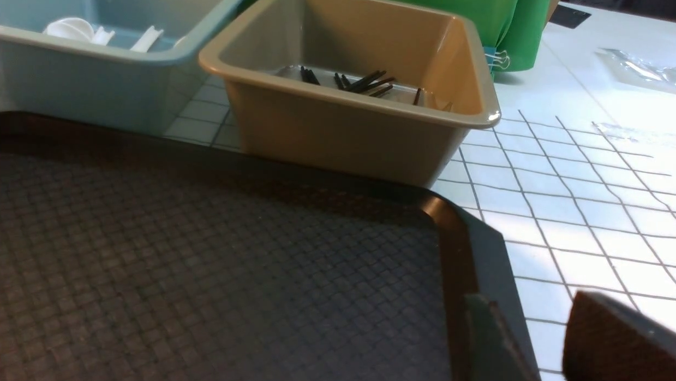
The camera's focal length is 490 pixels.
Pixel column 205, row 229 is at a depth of 34.2 centimetres.
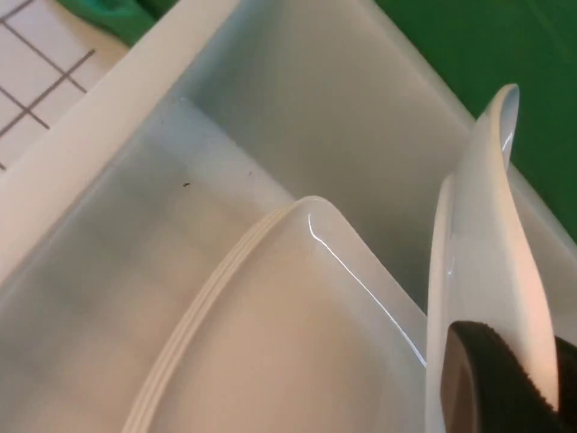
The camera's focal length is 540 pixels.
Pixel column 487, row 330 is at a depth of 10.9 centimetres.
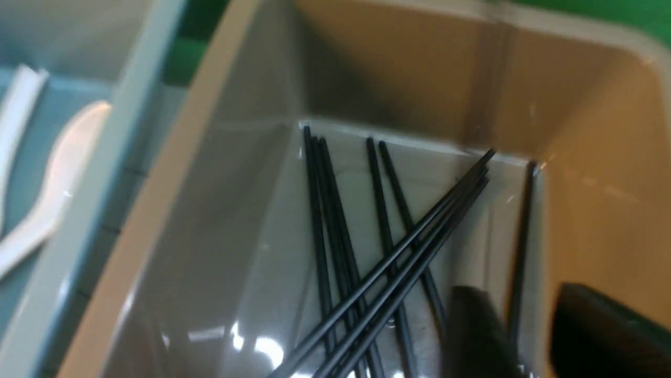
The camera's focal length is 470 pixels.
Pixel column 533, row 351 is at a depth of 23.9 centimetres.
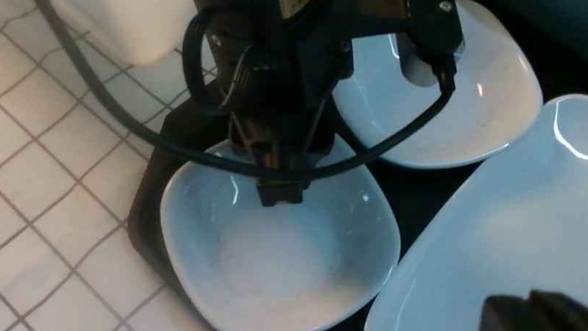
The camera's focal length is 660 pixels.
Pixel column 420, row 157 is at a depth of 40.6 centimetres.
